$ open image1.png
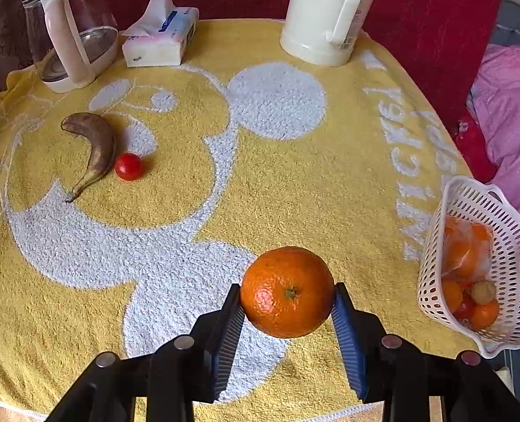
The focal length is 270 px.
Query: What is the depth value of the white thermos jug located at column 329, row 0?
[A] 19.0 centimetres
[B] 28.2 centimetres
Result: B
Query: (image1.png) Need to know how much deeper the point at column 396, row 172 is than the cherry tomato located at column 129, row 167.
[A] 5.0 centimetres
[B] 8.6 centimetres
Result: A
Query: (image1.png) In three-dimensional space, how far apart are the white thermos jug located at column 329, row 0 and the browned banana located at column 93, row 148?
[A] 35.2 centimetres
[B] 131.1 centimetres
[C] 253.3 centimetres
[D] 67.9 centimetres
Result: A
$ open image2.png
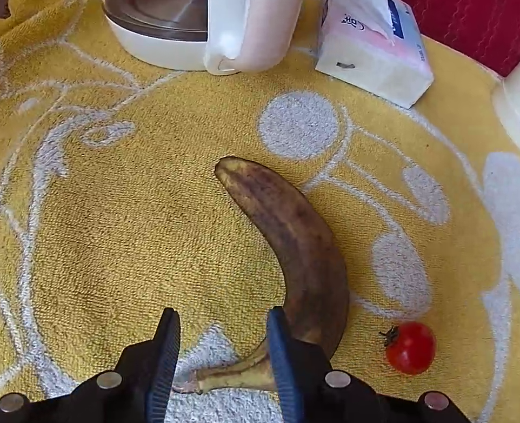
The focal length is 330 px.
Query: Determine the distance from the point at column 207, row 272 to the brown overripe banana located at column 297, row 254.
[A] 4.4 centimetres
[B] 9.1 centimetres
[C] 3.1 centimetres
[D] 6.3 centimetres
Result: A
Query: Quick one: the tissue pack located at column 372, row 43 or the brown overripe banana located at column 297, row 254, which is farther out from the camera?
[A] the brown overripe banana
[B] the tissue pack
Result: B
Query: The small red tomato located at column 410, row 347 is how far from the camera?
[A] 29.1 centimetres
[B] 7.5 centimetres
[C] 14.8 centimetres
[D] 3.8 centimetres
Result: C
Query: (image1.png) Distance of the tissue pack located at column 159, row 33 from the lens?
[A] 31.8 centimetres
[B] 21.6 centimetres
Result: A
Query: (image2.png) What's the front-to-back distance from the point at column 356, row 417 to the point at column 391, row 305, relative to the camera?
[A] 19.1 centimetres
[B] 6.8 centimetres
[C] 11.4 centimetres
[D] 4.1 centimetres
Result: C
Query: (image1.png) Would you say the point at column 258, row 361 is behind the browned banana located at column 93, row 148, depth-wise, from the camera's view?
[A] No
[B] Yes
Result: A
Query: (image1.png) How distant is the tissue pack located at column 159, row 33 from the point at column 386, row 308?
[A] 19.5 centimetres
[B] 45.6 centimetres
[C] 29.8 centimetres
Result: B
